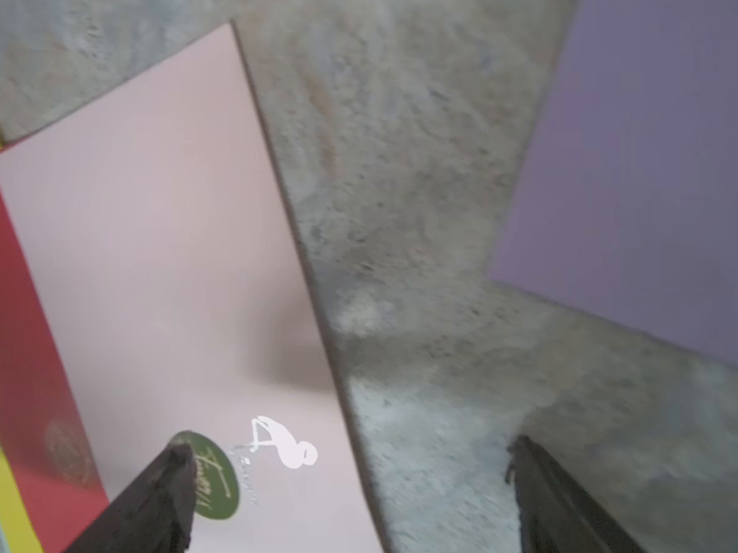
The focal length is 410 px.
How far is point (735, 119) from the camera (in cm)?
6.8
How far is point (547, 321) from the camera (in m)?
0.09
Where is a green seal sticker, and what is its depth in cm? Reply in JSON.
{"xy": [217, 483], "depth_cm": 14.3}
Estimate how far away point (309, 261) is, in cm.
10.8
